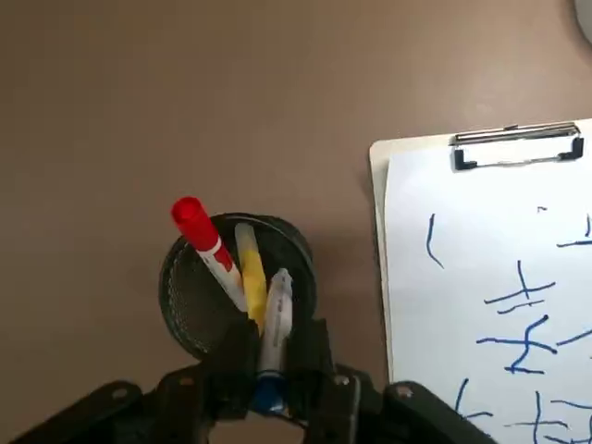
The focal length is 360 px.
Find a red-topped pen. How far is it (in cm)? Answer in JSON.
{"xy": [190, 216], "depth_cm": 15.7}
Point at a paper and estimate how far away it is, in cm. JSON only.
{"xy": [490, 244], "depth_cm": 28.2}
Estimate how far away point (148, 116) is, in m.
0.29
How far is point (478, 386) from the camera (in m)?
0.29
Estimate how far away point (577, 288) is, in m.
0.28
